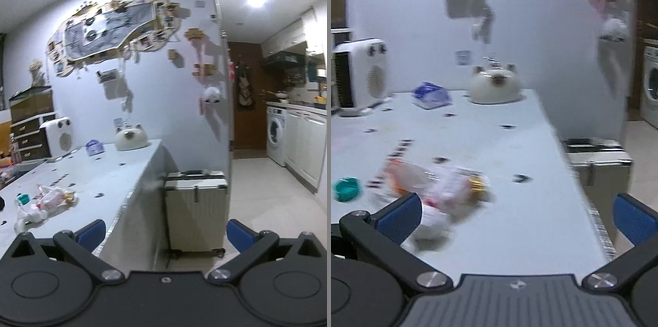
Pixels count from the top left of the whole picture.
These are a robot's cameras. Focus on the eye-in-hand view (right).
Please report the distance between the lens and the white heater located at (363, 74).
Roughly 803mm
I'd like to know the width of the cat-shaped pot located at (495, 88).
Roughly 161mm
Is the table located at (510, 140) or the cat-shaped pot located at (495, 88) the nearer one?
The table
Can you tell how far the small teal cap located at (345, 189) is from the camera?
Roughly 411mm
